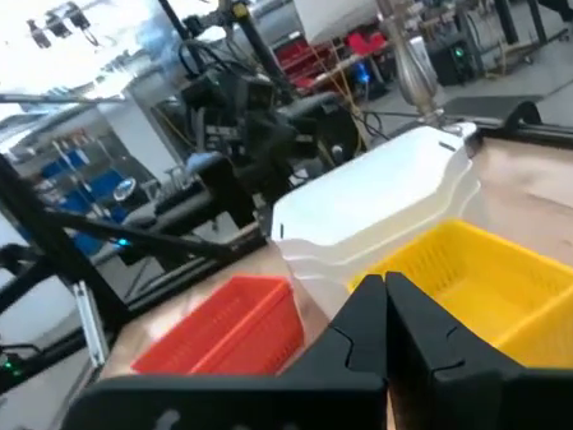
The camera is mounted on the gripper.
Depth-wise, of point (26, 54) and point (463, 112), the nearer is point (463, 112).
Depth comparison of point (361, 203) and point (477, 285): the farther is point (361, 203).
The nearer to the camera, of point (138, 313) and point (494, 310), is point (494, 310).
